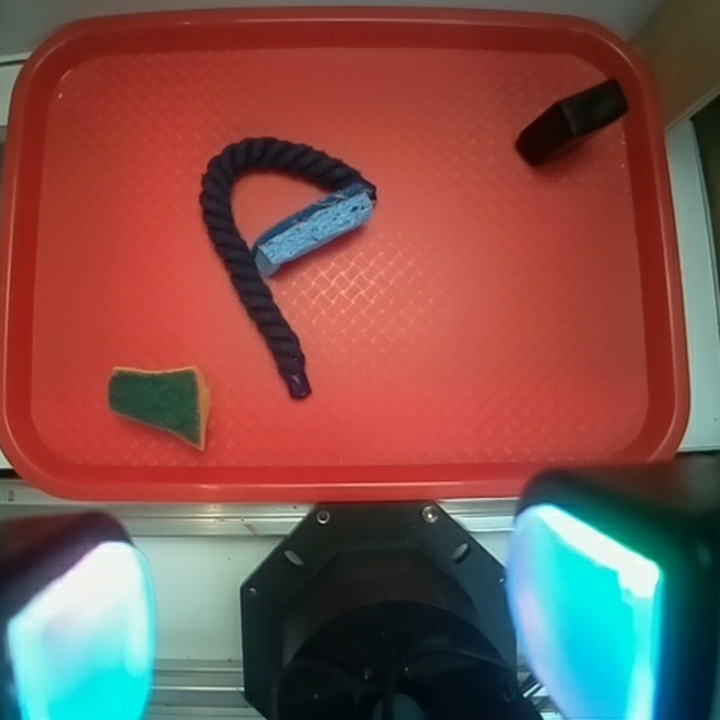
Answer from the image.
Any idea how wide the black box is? 2.4 centimetres.
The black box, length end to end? 6.4 centimetres.
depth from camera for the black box 25.9 centimetres.
